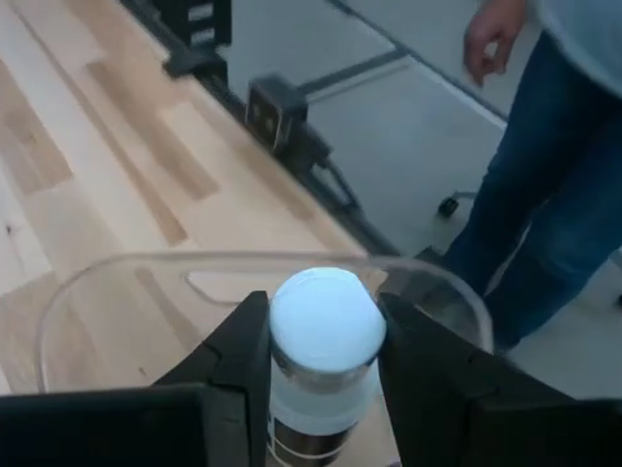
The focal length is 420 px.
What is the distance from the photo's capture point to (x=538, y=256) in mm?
824

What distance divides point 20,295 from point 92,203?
3.21 inches

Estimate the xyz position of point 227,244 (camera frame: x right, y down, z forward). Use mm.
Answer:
(-60, 8, 301)

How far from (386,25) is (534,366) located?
1.735 meters

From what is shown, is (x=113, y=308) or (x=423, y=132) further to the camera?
(x=423, y=132)

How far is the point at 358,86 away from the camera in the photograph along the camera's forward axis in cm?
179.7

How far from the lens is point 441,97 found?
1.819 metres

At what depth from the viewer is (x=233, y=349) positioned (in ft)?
0.234

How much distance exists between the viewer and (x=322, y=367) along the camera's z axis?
0.088 metres

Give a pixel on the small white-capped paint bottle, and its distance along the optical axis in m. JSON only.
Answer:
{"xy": [325, 340], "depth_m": 0.091}

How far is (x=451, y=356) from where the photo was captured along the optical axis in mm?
73

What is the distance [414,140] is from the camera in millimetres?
1632

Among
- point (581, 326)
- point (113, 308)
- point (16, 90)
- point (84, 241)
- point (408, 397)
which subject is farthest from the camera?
point (581, 326)

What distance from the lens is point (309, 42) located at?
1.957 metres

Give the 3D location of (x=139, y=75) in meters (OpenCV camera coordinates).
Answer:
(-0.166, -0.151, 0.399)

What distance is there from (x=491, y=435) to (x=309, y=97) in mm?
1750

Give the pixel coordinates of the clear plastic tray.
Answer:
[130, 275]

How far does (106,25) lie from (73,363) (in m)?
0.371
